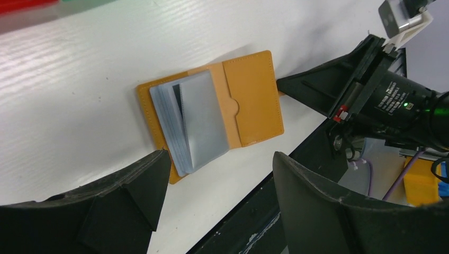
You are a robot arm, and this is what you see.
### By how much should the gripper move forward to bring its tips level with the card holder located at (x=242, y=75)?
5.1 in

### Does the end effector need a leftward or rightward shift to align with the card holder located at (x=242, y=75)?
right

